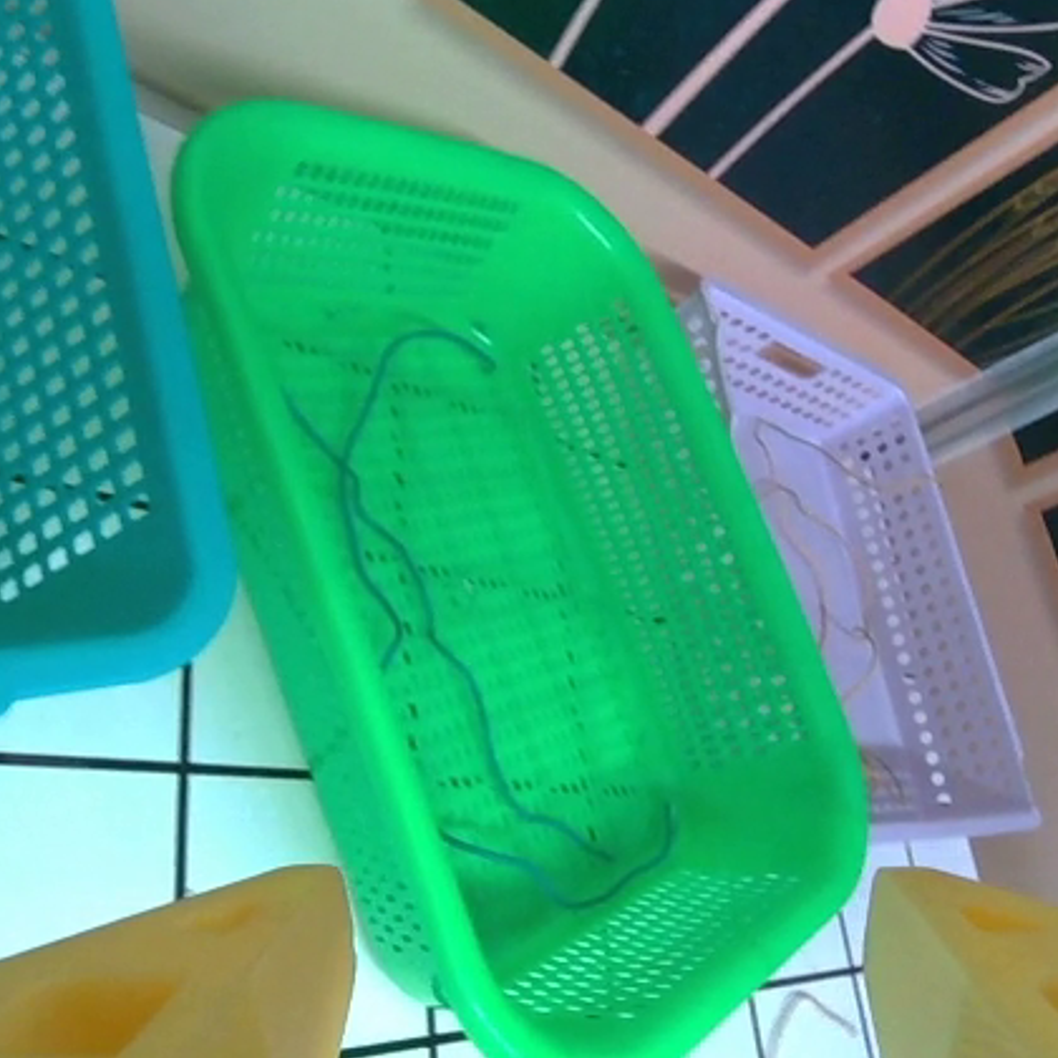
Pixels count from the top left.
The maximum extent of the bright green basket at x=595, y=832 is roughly 14.6 inches.
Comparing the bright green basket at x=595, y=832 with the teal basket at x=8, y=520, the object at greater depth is the bright green basket.
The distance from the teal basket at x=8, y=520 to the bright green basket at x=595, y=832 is 11.2 inches.
